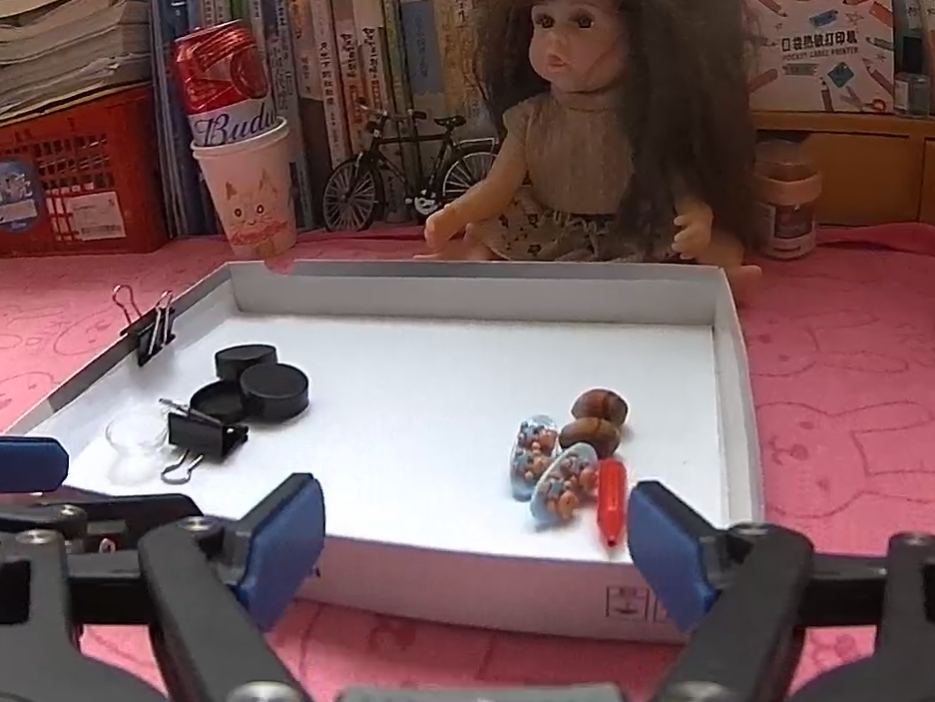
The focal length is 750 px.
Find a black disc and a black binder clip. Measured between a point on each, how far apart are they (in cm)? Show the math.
Black disc: at (272, 388), depth ≈ 33.6 cm
Black binder clip: at (151, 330), depth ≈ 36.8 cm
Gap in the image plane ≈ 8.2 cm
Depth gap = 36.8 - 33.6 = 3.2 cm
Distance = √(gap in the image plane² + depth gap²) = √(8.2² + 3.2²) = 8.8 cm
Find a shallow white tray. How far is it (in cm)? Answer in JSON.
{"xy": [428, 361], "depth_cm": 37.9}
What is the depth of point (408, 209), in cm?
59.1
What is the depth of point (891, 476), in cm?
26.2
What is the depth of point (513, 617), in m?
0.21
